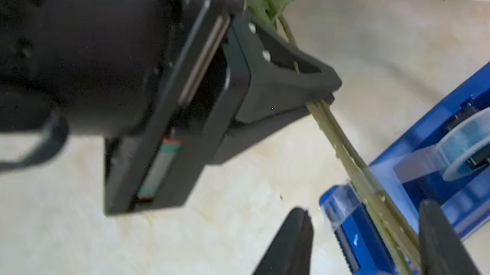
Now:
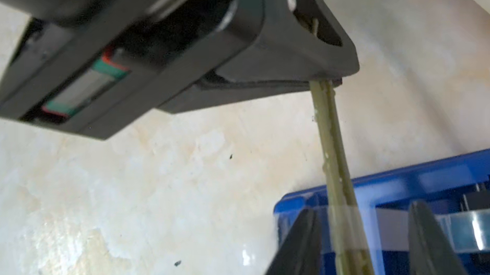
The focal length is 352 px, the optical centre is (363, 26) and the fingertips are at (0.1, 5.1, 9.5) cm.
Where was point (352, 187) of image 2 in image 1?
[366, 161]
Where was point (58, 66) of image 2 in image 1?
[140, 160]
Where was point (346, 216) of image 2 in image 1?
[361, 177]
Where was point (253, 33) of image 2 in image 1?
[247, 82]
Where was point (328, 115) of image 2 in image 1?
[329, 122]
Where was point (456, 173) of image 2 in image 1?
[438, 115]
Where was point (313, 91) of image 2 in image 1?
[312, 111]
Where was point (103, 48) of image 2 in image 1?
[162, 135]
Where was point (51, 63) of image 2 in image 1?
[135, 160]
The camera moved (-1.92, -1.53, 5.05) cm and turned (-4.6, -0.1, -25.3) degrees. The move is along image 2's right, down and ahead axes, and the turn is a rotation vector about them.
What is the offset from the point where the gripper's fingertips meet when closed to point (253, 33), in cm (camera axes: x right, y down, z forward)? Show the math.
In image 1: (247, 82)
Lens distortion: small, but non-square pixels can throw off triangulation
Depth ~ 8.6 cm
Right of the camera = (x - centre x) * depth / focal length = (253 - 363) * 8.6 / 352 = -2.7 cm
Down from the camera = (y - centre y) * depth / focal length = (33 - 26) * 8.6 / 352 = 0.2 cm
From the fingertips = (right, down, depth) - fingertips = (-2.7, 0.2, 8.6) - (0.1, 5.1, 9.5) = (-2.8, -4.9, -0.9) cm
Between the fingers? no
